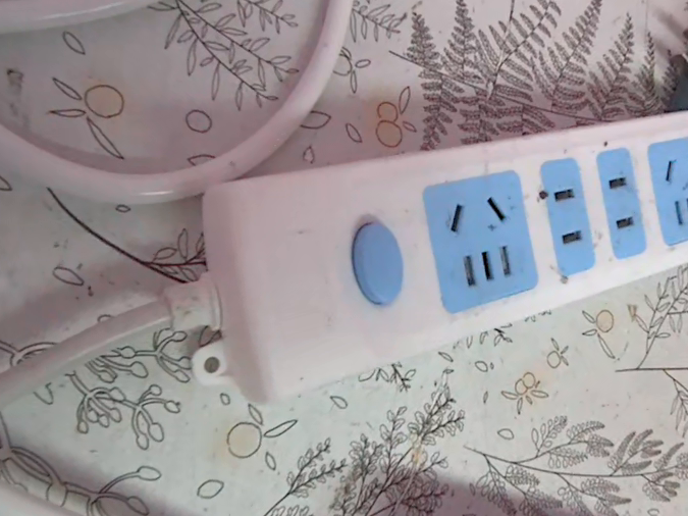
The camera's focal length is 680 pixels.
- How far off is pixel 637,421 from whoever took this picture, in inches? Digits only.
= 9.6
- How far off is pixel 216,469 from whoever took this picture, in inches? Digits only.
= 7.6
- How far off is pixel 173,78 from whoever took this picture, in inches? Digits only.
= 7.5
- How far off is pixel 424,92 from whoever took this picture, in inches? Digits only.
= 8.5
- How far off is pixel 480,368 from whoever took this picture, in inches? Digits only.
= 8.7
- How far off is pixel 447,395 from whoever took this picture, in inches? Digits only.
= 8.5
